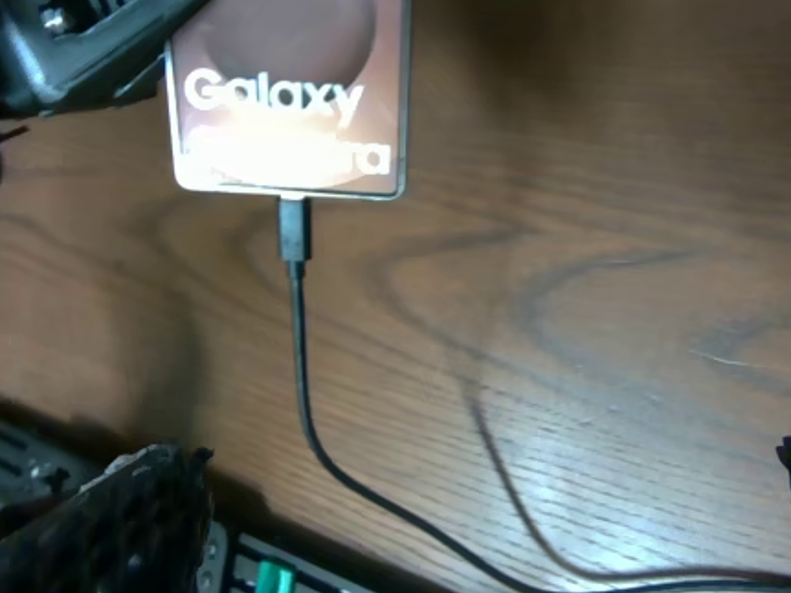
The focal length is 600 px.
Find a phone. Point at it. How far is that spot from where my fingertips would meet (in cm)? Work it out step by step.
Where the fingertips would meet: at (472, 480), depth ≈ 9.5 cm
Phone: at (289, 54), depth ≈ 18.6 cm
Ahead = object depth - fingertip depth = 18.6 - 9.5 = 9.1 cm
Right of the fingertips ≈ -5.8 cm
Down from the fingertips ≈ -10.0 cm
Total distance = sqrt(ahead^2 + right^2 + down^2) = sqrt(9.1^2 + (-5.8)^2 + (-10.0)^2) = 14.7 cm
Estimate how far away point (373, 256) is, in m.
0.360
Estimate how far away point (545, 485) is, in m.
0.306
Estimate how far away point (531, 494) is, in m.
0.308
